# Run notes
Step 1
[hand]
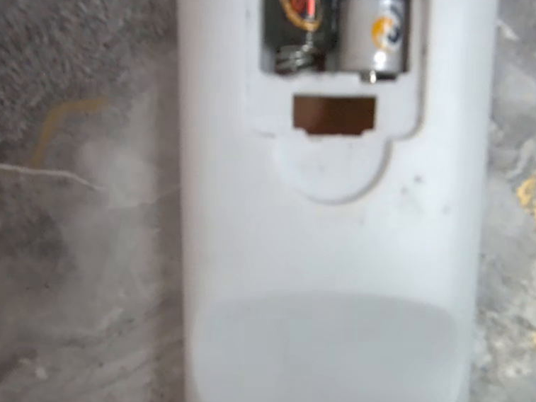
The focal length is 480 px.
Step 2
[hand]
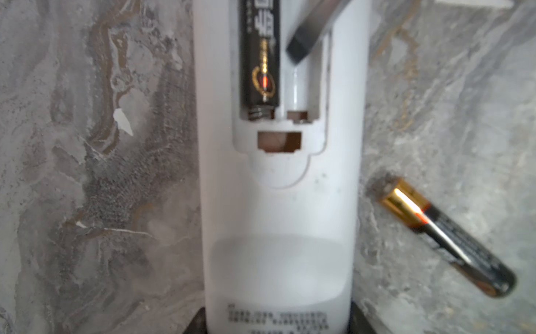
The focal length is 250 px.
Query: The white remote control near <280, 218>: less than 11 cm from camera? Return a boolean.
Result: True
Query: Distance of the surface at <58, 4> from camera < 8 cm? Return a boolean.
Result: False
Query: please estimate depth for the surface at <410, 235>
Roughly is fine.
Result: About 8 cm
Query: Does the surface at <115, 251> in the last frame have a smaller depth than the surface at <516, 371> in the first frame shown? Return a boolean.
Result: False
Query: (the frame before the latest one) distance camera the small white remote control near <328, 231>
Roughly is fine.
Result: About 7 cm
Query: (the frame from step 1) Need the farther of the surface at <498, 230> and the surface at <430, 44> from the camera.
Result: The surface at <498, 230>
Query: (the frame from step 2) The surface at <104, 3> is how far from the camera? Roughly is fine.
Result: About 11 cm
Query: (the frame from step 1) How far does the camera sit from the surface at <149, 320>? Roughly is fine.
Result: About 10 cm
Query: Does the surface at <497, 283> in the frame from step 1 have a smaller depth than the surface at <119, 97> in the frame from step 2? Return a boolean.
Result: True
